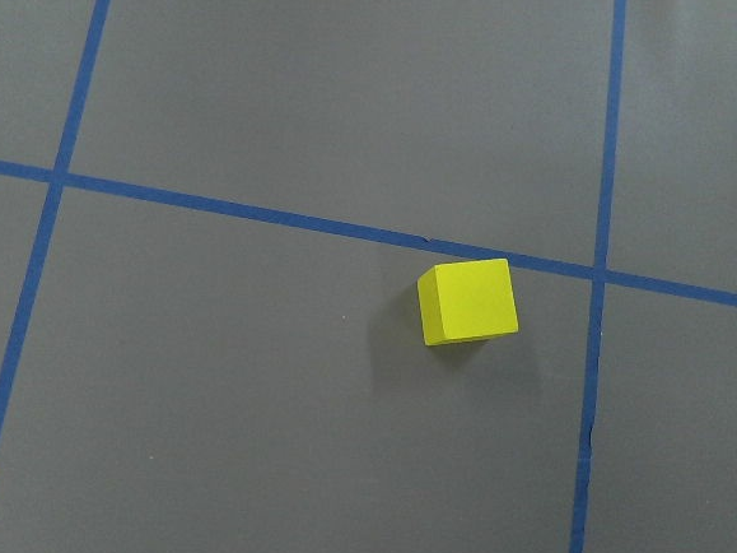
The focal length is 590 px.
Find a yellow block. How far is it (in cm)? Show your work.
Location: (466, 296)
Opposite edges: (420, 307), (512, 295)
Size in pixels = sqrt((512 - 420)^2 + (307 - 295)^2) = 93 px
Real size: about 6.3 cm
Depth = focal length * real size / size in pixels = 590 * 6.3 / 93 = 40.0 cm
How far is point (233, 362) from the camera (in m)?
0.409
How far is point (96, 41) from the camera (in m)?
0.435
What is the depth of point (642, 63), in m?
0.472
